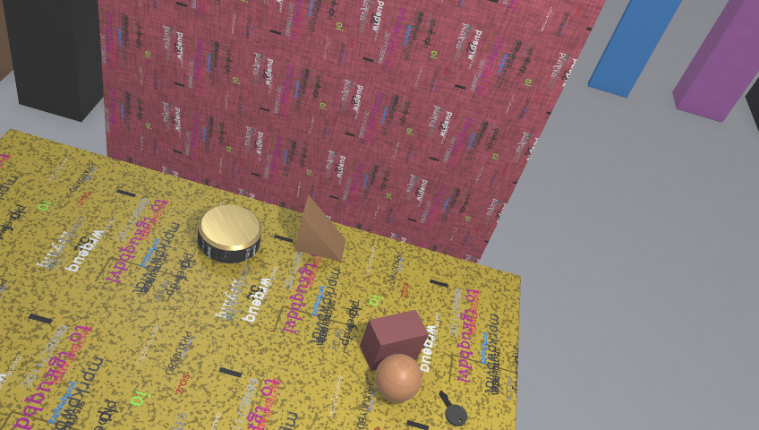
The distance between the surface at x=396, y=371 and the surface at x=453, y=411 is 0.099 m.
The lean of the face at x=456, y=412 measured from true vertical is 90°.
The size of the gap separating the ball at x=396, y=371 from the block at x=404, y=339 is 0.004 m.
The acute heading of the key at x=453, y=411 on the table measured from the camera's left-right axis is 41°.
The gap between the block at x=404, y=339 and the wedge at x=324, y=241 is 0.139 m.
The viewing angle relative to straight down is 47°.
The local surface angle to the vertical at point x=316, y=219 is 44°.
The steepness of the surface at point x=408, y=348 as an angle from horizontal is 90°.
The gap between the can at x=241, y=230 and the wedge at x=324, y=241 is 0.050 m.
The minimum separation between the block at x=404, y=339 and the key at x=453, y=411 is 0.052 m.
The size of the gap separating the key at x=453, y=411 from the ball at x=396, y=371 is 0.036 m.
